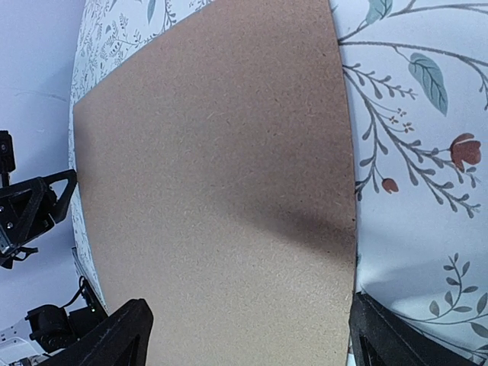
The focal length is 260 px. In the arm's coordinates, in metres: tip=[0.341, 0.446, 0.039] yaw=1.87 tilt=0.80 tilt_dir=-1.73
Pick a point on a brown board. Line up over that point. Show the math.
Brown board: pixel (213, 167)
Where the gripper would land: (290, 286)
Offset right in the picture ≈ -0.045 m
Offset up in the picture ≈ 0.055 m
Picture right, in the arm's axes = (cos(yaw), sin(yaw)) = (cos(1.87), sin(1.87)) = (-0.295, 0.956)
Picture up, in the arm's axes = (-sin(yaw), cos(yaw)) = (-0.956, -0.295)
Move = offset right * picture right + offset up * picture up = -0.045 * (-0.295, 0.956) + 0.055 * (-0.956, -0.295) = (-0.039, -0.059) m
Goal = tip + move = (0.341, 0.446) + (-0.039, -0.059) = (0.302, 0.387) m
Length of the move = sqrt((-0.039)^2 + (-0.059)^2) = 0.071 m
Already lined up (within 0.02 m)? 0.071 >= 0.02, so no
